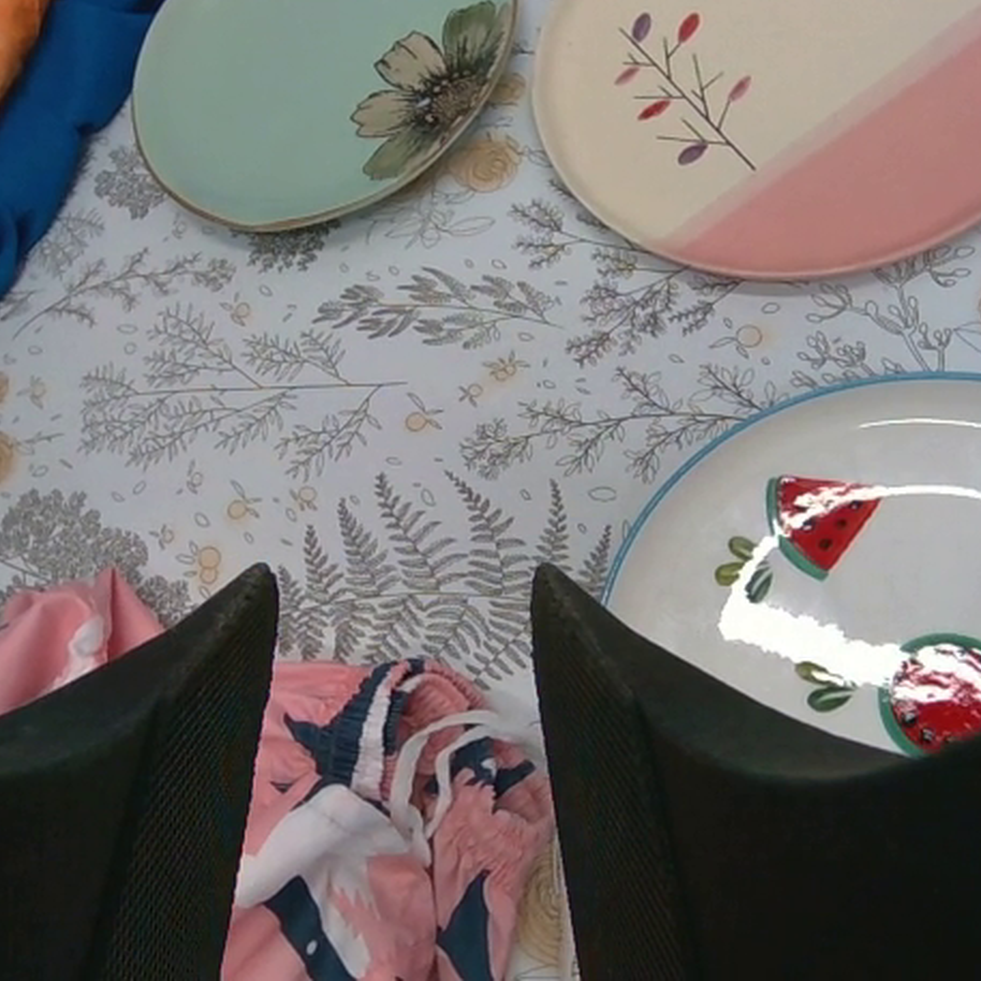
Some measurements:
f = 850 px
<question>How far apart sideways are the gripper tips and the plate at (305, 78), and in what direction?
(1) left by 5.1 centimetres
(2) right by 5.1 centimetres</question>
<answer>1</answer>
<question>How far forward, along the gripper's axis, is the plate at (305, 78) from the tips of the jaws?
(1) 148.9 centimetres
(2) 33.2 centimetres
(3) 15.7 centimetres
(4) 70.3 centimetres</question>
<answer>2</answer>
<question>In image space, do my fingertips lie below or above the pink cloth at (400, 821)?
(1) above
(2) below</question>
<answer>1</answer>
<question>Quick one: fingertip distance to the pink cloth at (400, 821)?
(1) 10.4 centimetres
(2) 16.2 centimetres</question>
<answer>2</answer>
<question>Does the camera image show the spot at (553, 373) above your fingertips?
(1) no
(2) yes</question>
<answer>2</answer>
